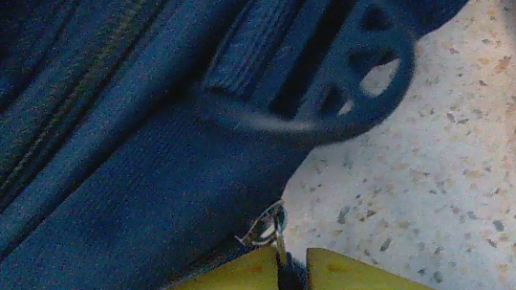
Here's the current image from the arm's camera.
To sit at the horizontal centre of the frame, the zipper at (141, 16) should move right.
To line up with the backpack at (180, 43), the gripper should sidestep left.
